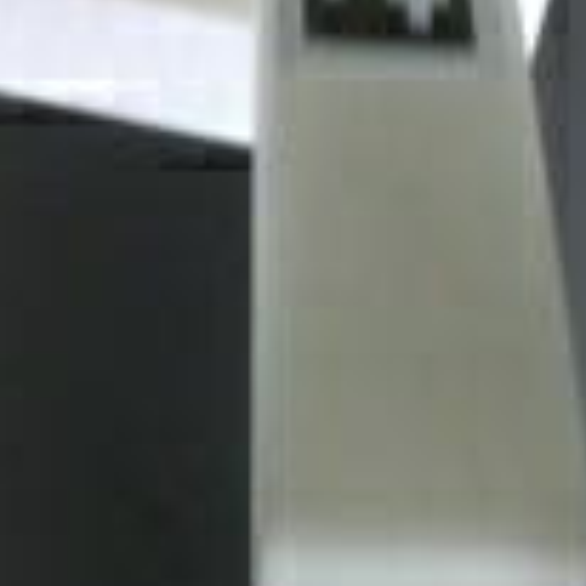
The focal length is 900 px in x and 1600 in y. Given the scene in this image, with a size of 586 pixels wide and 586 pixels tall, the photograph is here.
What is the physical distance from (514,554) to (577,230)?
0.198 m

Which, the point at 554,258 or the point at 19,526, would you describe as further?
the point at 19,526

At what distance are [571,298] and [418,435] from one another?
209mm

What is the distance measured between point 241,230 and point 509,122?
0.172 meters

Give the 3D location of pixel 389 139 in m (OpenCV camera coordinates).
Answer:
(0.010, -0.009, 0.099)

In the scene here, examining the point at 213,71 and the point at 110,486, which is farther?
the point at 110,486

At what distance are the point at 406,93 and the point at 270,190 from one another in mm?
18

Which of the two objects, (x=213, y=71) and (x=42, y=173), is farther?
(x=42, y=173)

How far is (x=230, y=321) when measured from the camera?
285 millimetres

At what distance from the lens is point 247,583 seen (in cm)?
34.8

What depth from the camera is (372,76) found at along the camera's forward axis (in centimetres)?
10.2

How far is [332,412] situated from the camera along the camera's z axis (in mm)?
84

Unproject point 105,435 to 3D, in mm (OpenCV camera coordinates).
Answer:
(-66, 28, 312)

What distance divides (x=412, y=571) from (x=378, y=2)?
4.3cm

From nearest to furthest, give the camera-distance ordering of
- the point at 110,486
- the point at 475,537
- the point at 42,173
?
the point at 475,537 → the point at 42,173 → the point at 110,486

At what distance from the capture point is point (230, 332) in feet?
0.944

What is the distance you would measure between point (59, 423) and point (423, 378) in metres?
0.243

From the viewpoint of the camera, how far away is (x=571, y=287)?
0.277 meters

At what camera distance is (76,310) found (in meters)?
0.284

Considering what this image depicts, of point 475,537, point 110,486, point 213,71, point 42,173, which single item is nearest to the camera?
point 475,537

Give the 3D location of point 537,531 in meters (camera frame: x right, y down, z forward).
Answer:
(0.022, 0.012, 0.081)

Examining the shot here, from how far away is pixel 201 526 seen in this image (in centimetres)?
33.3

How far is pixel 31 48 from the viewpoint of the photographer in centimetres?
19.9
